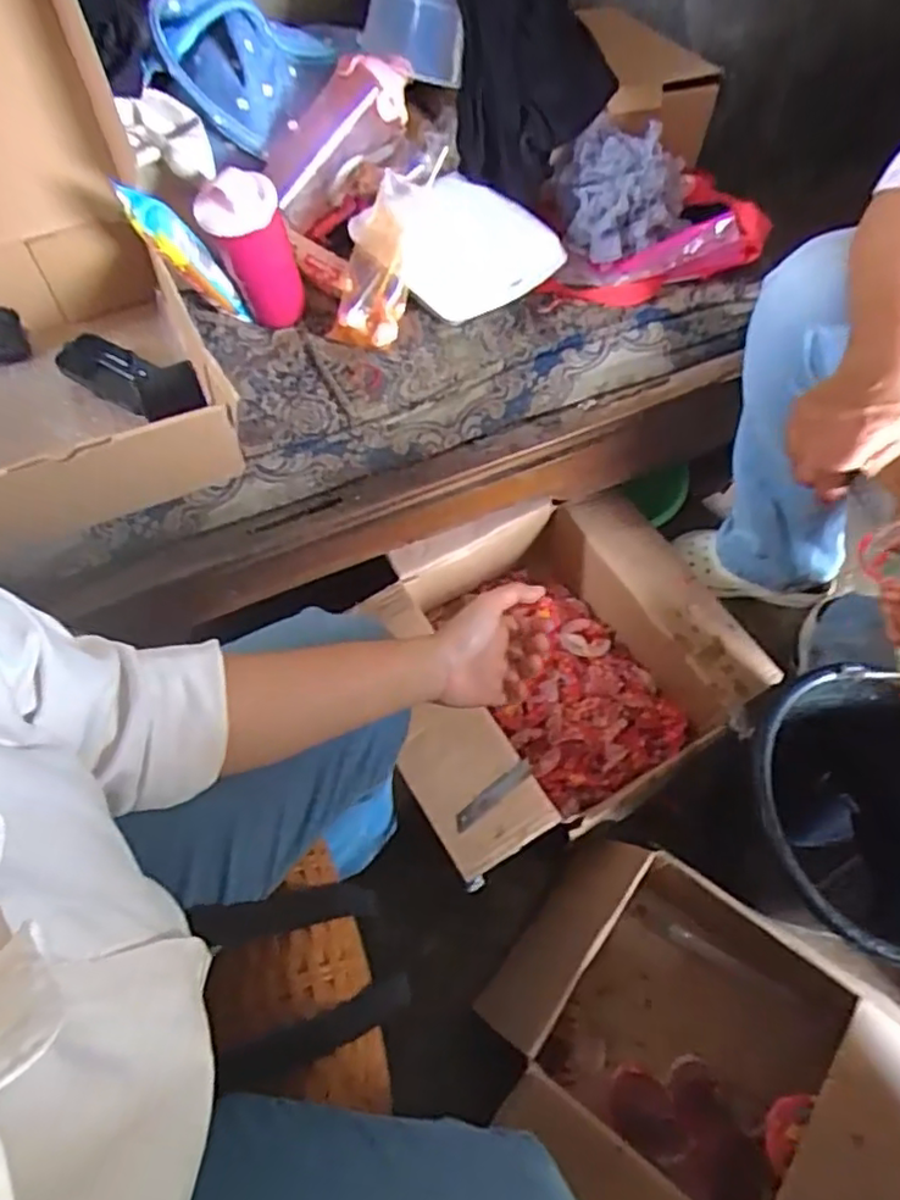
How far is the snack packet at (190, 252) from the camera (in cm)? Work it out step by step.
Opposite edges: (114, 182), (251, 323)
True span ≈ 19.0 cm
Apparent span = √((251 − 114)² + (323 − 182)²) = 197 px
Focal length ≈ 720 px
Depth = focal length × true span ÷ apparent span = 720 × 19.0 ÷ 197 = 69.4 cm
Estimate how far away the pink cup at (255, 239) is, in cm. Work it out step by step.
Opposite edges: (217, 174), (301, 316)
True span ≈ 16.6 cm
Apparent span = √((301 − 217)² + (316 − 174)²) = 165 px
Depth = focal length × true span ÷ apparent span = 720 × 16.6 ÷ 165 = 72.4 cm
